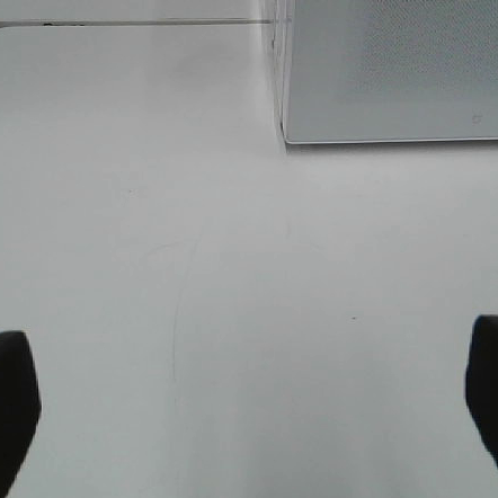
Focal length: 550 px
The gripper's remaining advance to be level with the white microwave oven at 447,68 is thirty-nine centimetres.
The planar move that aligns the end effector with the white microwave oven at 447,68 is seventeen centimetres to the right and four centimetres up.
